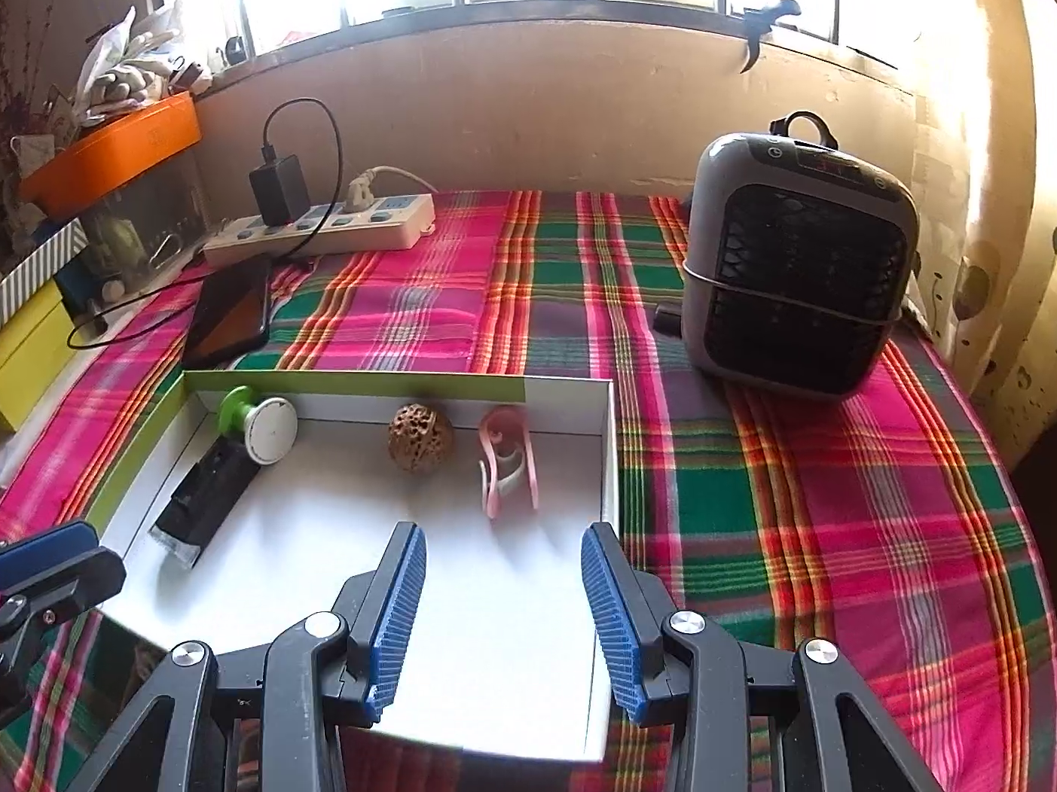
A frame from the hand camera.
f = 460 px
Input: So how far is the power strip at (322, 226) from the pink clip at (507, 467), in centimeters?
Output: 32.1 cm
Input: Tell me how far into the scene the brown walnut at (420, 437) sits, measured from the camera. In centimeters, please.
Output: 19.4 cm
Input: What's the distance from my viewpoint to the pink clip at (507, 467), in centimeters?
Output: 19.3 cm
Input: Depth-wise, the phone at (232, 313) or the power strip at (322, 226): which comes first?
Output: The phone
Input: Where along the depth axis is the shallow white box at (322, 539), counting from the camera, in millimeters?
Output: 188 mm
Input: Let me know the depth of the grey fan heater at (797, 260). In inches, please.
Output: 6.6 in
